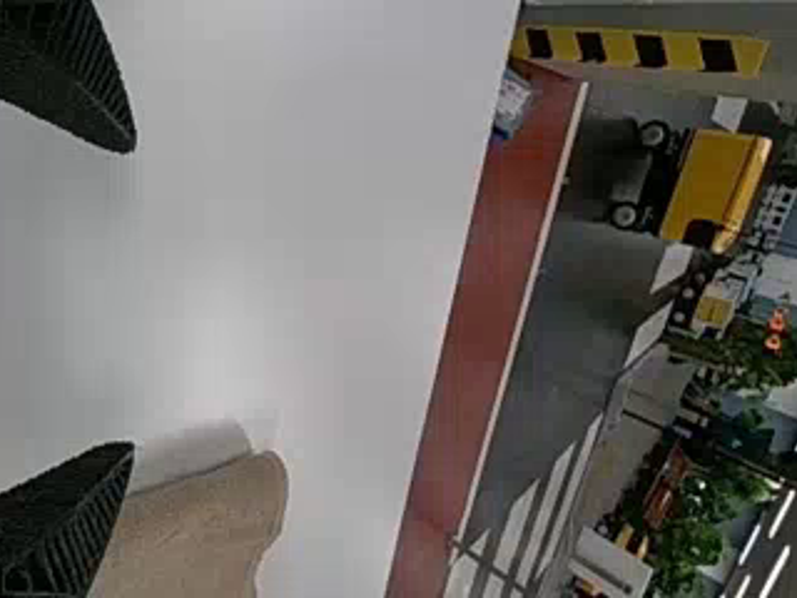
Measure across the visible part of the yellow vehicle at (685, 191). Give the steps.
Actual size: about 68.9 cm
Endpoints: (673, 239), (701, 130)
Size in the image = sqrt((701 - 673)^2 + (239 - 130)^2) = 113 px
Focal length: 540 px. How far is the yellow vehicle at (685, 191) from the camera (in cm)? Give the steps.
Depth = focal length * actual size / size in the image = 540 * 68.9 / 113 = 329.3 cm
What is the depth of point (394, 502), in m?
0.598
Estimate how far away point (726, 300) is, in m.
7.324
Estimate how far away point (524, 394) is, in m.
3.608
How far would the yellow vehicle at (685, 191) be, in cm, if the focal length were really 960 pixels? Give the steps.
Depth = focal length * actual size / size in the image = 960 * 68.9 / 113 = 585.3 cm
